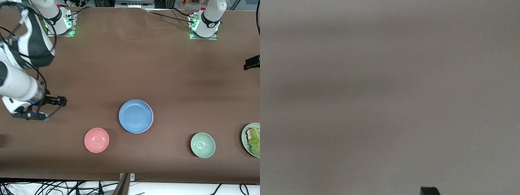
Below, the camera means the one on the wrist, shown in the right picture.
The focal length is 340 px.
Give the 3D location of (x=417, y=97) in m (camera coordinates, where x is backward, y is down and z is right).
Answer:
(-0.623, -0.002, 0.048)

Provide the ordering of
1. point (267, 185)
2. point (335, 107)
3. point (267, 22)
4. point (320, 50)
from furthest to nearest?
point (267, 185)
point (335, 107)
point (320, 50)
point (267, 22)

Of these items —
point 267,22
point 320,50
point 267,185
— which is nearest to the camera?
point 267,22

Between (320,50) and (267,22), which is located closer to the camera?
(267,22)

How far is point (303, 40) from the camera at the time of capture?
54.6 cm

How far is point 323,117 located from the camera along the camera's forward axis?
61.0cm

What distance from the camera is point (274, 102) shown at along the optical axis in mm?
583

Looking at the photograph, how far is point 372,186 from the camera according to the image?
68.8 cm

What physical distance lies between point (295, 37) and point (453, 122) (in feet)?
1.081

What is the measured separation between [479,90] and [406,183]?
232mm

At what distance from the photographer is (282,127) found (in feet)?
1.986

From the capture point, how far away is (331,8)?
1.747 feet

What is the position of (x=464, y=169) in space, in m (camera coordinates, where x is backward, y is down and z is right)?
(-0.704, 0.139, 0.142)

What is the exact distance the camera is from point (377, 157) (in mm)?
662

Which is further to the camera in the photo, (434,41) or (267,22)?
(434,41)

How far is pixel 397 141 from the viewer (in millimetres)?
655

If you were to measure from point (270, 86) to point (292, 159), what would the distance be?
0.154 m

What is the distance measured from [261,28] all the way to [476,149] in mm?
462

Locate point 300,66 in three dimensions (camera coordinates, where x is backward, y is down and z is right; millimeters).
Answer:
(-564, -53, -154)

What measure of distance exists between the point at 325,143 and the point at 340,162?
0.051 m

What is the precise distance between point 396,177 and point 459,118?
16.9cm

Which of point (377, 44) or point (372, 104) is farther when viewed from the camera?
point (372, 104)

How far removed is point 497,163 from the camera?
711 millimetres
